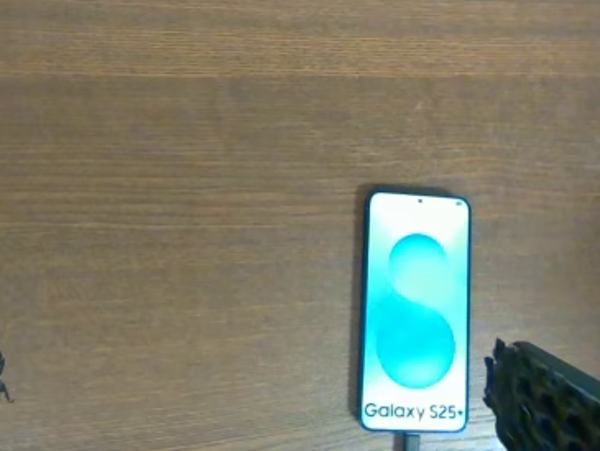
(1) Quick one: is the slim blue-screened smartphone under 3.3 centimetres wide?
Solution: no
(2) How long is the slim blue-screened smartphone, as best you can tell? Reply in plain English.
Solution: The length of the slim blue-screened smartphone is about 15.8 centimetres.
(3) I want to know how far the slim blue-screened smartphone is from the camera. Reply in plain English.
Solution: Relative to the camera, the slim blue-screened smartphone sits at a depth of 37.1 centimetres.
